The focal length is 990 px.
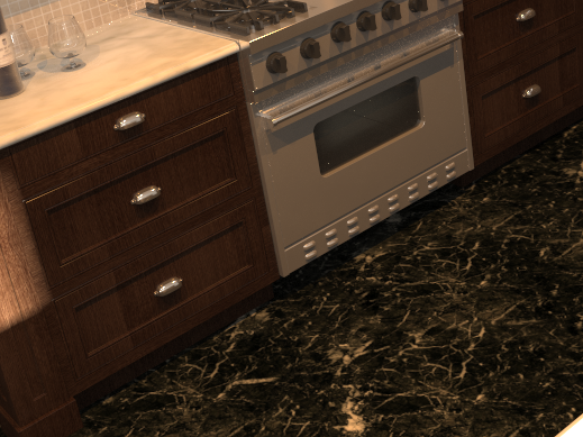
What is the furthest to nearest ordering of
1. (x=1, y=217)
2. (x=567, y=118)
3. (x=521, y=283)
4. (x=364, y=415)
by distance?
(x=567, y=118)
(x=521, y=283)
(x=364, y=415)
(x=1, y=217)

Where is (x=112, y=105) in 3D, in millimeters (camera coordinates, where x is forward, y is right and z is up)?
(2664, -485, 307)

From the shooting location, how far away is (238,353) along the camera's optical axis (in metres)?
3.08

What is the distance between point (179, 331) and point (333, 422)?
22.6 inches

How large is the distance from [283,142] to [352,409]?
0.82 meters

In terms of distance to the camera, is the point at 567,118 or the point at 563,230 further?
the point at 567,118

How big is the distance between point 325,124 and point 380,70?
249 millimetres

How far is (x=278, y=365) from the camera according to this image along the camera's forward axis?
2998mm

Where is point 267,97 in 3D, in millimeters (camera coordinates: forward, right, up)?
(2930, -70, 361)

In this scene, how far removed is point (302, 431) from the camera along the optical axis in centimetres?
273

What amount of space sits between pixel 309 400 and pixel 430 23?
4.26 ft

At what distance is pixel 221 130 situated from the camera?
2.92 m

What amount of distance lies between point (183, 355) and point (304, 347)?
0.38 metres

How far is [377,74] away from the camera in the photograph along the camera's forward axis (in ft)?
10.4

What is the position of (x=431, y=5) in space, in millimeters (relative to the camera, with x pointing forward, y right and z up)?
(3240, 465, 704)

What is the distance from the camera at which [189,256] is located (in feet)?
9.81

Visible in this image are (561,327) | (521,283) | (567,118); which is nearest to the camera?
(561,327)

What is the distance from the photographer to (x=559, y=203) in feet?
11.7

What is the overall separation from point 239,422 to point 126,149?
2.67 feet

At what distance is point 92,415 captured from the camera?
2.93m

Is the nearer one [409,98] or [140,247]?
[140,247]

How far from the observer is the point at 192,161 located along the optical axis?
289 centimetres

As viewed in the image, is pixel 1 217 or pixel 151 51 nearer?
pixel 1 217
